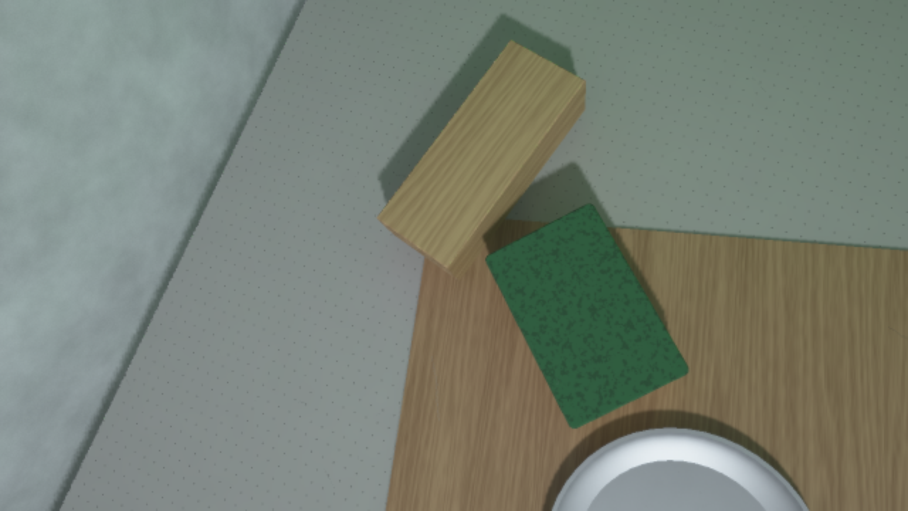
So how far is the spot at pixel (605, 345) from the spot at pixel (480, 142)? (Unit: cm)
approximately 13.8 cm
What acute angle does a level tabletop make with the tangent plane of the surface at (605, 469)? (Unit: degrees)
approximately 24°
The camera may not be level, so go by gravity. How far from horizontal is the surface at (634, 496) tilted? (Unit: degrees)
approximately 0°
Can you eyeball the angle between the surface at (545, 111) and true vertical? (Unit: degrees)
approximately 90°
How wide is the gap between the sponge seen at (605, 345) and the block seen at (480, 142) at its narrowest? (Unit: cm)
approximately 1.4 cm
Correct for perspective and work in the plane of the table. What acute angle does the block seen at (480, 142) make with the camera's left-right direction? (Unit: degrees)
approximately 53°
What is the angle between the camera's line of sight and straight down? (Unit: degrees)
approximately 18°
